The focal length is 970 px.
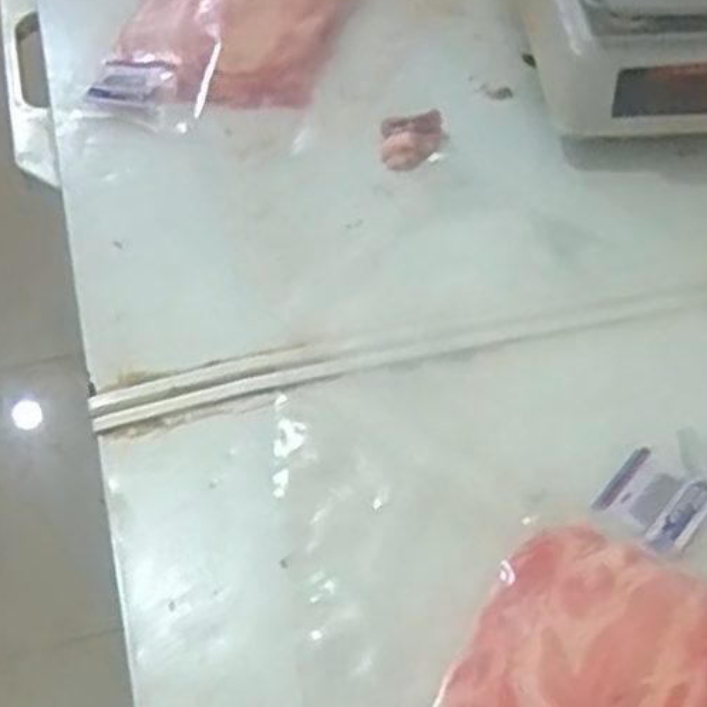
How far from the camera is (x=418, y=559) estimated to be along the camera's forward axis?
0.518 meters

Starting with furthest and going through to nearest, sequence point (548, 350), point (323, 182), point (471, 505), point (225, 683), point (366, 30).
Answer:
1. point (366, 30)
2. point (323, 182)
3. point (548, 350)
4. point (471, 505)
5. point (225, 683)

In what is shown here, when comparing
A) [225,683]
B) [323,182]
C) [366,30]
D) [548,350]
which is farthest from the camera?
[366,30]

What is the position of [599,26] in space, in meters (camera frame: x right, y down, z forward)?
(0.160, -0.213, 0.662)

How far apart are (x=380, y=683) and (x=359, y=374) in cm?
19.1

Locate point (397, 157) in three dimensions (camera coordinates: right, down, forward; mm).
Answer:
(31, -139, 706)

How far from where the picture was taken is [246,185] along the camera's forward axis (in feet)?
2.301

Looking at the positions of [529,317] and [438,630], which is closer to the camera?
[438,630]

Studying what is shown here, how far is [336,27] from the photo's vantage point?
789mm

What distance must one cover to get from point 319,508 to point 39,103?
44.0cm

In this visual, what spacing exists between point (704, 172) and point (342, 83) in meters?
0.272

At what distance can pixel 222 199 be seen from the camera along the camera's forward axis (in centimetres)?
69.3

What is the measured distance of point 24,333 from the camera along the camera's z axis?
1925mm

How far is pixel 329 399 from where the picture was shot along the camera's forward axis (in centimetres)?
57.8

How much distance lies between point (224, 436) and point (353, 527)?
97 millimetres

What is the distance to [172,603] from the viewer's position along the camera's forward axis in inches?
20.02

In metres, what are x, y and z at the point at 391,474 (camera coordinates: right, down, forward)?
(0.021, 0.069, 0.547)

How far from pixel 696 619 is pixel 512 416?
0.500ft

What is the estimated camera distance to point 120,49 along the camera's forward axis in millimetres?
780

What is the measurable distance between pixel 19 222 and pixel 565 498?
1608mm

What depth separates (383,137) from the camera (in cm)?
71.5

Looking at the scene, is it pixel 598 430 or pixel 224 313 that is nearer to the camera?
pixel 598 430

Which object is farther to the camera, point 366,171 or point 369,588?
point 366,171
